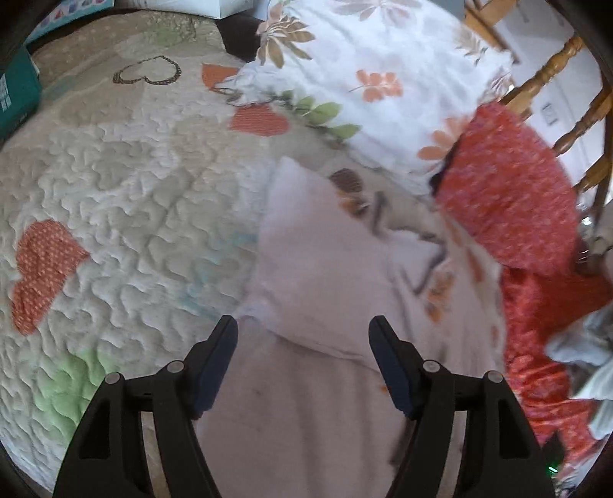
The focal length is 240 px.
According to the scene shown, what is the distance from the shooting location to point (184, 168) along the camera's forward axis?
0.656ft

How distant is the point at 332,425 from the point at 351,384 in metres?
0.044

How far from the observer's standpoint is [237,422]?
135 mm

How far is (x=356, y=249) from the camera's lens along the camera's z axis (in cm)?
26.5

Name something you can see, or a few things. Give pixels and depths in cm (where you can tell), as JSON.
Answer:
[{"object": "pale pink small garment", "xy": [306, 402], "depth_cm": 16.7}, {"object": "white floral pillow", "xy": [383, 77], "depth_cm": 28.0}, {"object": "red patterned cloth", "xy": [509, 191]}, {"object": "quilted bedspread", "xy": [114, 184], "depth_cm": 15.3}, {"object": "wooden chair", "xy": [554, 63]}, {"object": "teal box", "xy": [15, 95]}]

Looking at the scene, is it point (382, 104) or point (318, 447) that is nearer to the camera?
point (318, 447)

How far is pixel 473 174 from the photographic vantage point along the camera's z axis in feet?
1.427

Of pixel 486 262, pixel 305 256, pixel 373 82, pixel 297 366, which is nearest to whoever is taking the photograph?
pixel 297 366

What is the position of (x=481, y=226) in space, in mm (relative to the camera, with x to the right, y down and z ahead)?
(510, -87, 533)

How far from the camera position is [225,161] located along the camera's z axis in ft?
0.766

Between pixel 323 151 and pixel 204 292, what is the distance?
0.262 m

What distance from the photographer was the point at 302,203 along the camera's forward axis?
10.10 inches

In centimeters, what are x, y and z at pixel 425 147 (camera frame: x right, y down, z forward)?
(21.4, -19.2, 34.3)

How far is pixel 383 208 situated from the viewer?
0.285 meters

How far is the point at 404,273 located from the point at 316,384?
188mm

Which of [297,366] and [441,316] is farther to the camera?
[441,316]

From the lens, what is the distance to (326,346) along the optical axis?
0.667 ft

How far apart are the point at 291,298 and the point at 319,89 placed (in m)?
0.313
